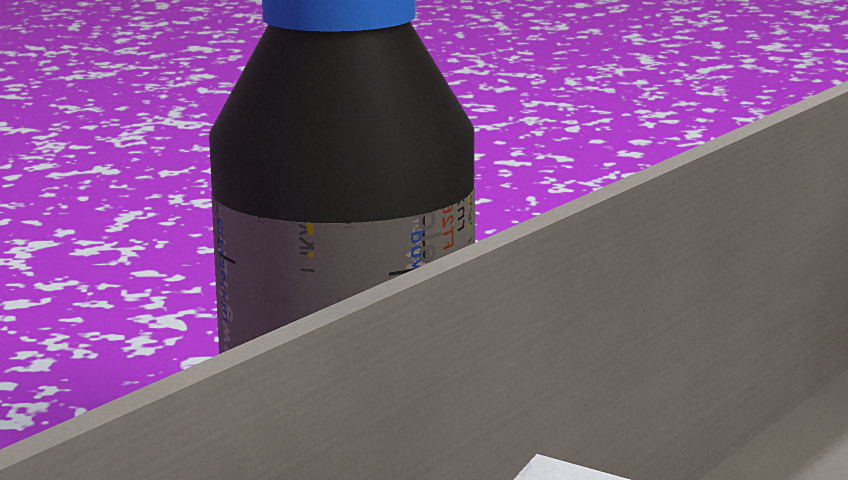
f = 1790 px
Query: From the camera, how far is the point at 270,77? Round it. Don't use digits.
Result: Thirteen inches.
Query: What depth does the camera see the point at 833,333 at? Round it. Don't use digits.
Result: Seventeen inches.
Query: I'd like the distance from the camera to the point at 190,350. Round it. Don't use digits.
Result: Eighteen inches.
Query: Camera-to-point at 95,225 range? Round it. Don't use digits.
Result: Twenty-three inches.
